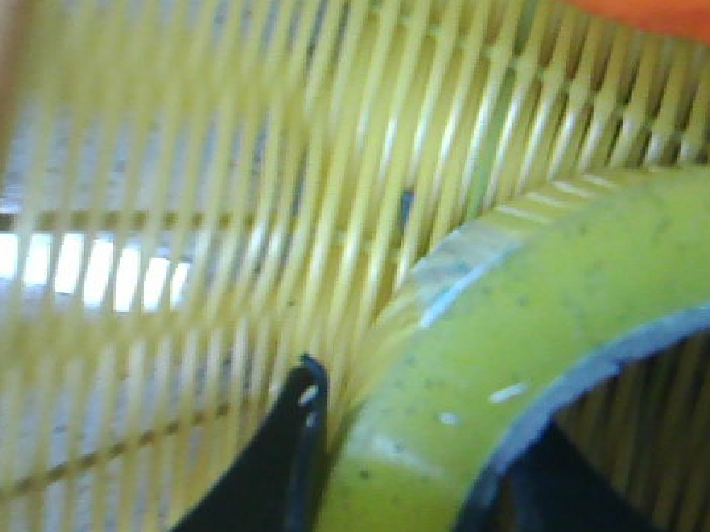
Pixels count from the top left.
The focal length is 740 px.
By how much does the camera's distance to pixel [154, 181] exceed its distance to the tape at [525, 309]?
Answer: 4.6 centimeters
how far is pixel [116, 487] from the tape at [525, 309] in real life
Answer: 8.8 centimeters
Pixel [251, 321] vs pixel [507, 332]: is the first one farther from the camera? (Y/N)
Answer: Y
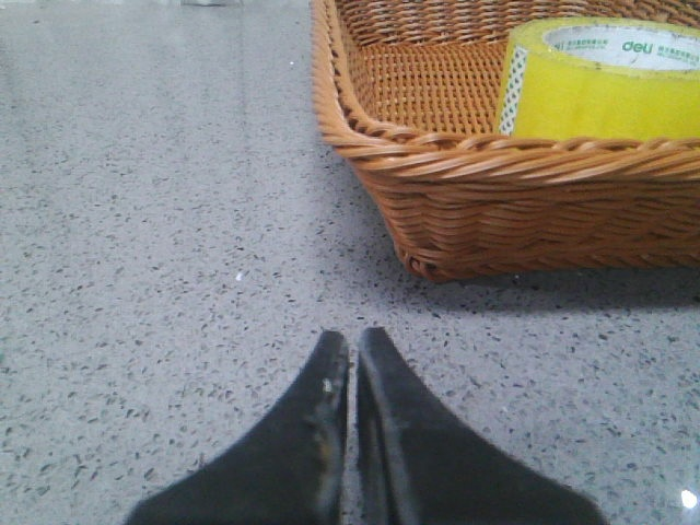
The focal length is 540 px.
how far is pixel [200, 401] from the table at [164, 219] in real life
Answer: 10.6 centimeters
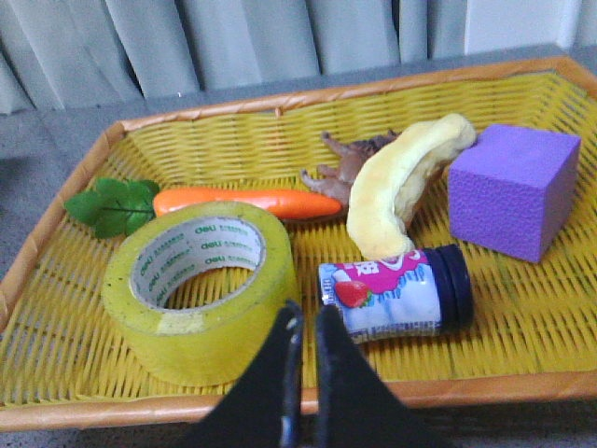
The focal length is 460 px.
how far is the small strawberry-labelled bottle at [397, 292] from the tape at [201, 290] in real life
Answer: 14.7 centimeters
